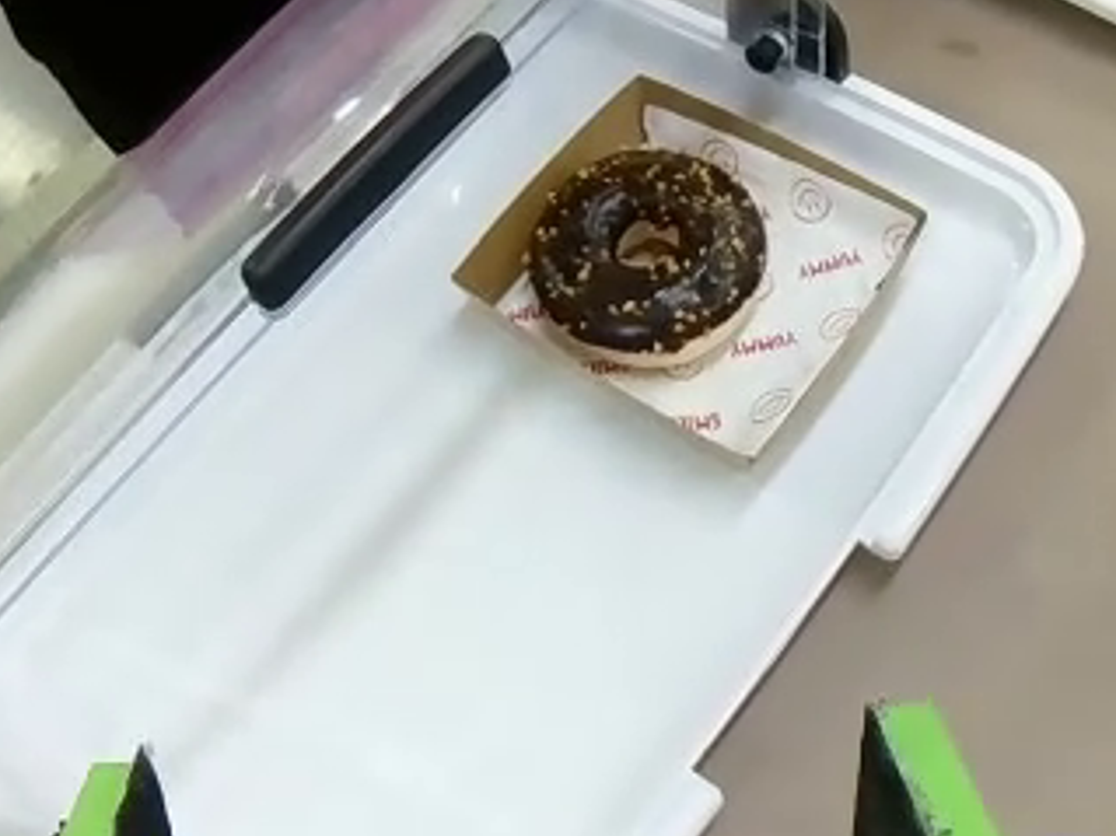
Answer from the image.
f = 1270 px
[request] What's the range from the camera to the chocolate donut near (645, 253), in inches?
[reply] ~19.3 in
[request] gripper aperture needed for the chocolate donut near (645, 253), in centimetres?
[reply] ~9.1 cm
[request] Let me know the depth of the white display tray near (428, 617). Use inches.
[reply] ~18.0 in
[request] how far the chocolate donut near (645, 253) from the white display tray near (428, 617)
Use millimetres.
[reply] ~163 mm
